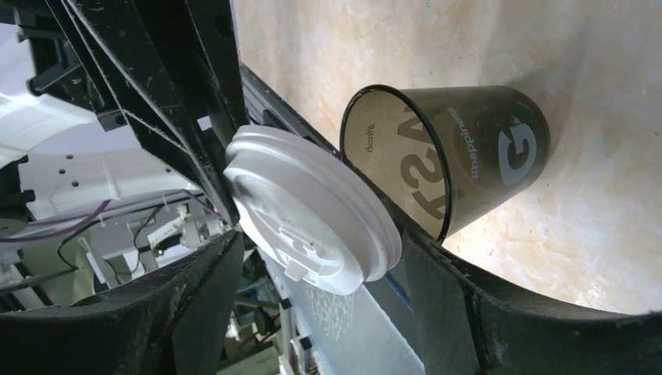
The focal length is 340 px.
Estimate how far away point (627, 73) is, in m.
0.147
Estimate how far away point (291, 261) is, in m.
0.159
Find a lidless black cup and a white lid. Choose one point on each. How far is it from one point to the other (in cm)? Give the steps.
Lidless black cup: pixel (446, 146), depth: about 13.1 cm
White lid: pixel (315, 220), depth: about 11.9 cm
Gap in the image plane: about 5.8 cm
Depth gap = 13.1 - 11.9 = 1.2 cm
Total distance = sqrt(gap in the image plane^2 + depth gap^2) = sqrt(5.8^2 + 1.2^2) = 5.9 cm
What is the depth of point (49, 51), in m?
0.238
